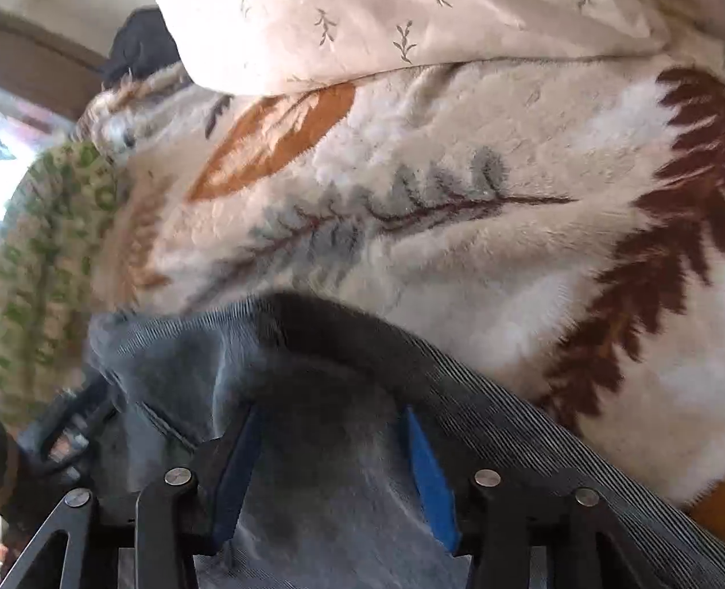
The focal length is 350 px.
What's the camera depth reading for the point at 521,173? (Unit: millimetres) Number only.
132
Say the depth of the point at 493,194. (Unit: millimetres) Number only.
136
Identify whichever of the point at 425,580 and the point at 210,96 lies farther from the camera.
point at 210,96
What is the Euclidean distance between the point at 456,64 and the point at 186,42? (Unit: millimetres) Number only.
243
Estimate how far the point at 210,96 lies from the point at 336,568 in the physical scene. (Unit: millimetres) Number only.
416
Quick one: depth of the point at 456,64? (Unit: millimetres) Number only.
167
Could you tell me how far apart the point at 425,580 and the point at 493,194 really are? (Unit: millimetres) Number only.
149
